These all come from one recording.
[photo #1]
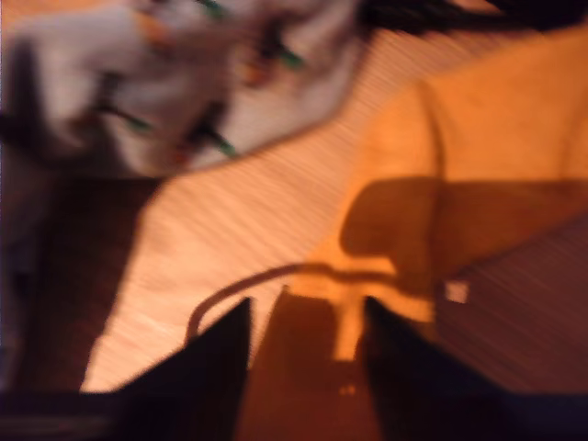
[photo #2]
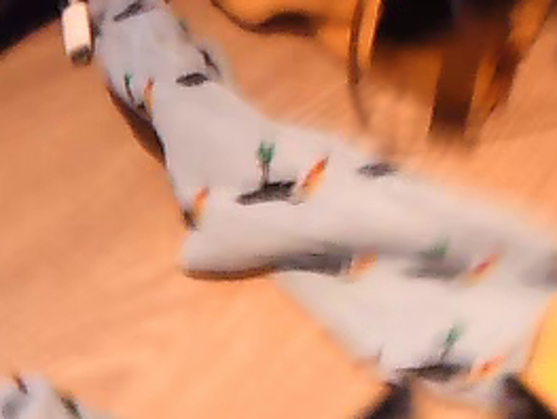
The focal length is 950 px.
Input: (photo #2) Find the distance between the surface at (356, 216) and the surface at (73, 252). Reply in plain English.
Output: As the crow flies, the surface at (356, 216) to the surface at (73, 252) is 11.5 cm.
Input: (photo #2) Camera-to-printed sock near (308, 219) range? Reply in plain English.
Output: The printed sock near (308, 219) lies at roughly 31.7 cm from the camera.
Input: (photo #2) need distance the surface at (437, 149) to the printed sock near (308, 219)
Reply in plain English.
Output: The printed sock near (308, 219) lies at a distance from the surface at (437, 149) of about 8.4 cm.
